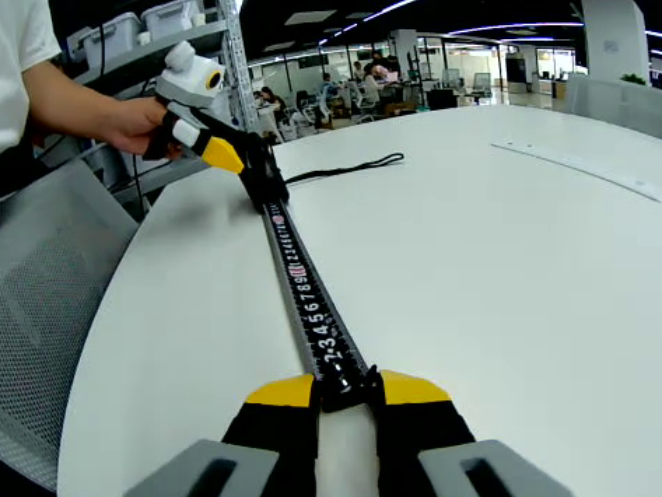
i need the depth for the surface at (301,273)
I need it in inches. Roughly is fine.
8
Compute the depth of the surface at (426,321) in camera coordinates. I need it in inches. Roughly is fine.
6
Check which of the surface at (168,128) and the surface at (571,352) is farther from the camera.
surface at (168,128)
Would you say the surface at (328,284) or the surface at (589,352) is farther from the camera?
surface at (328,284)
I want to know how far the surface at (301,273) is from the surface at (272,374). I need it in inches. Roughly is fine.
3
